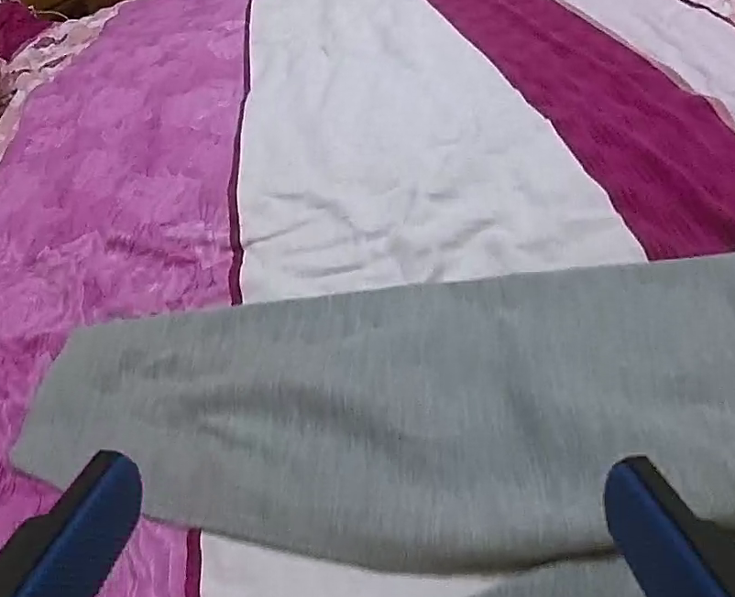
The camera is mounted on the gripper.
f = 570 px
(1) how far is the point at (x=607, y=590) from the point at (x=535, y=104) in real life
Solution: Around 43.5 centimetres, point to point.
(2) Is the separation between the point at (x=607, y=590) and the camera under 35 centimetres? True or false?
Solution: True
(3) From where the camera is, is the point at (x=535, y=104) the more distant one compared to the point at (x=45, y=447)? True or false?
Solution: True
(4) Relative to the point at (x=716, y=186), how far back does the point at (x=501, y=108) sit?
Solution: 12.8 centimetres.
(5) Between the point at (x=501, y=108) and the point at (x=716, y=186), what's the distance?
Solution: Approximately 21.6 centimetres.
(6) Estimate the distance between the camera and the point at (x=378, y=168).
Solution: It's 46.5 centimetres away.
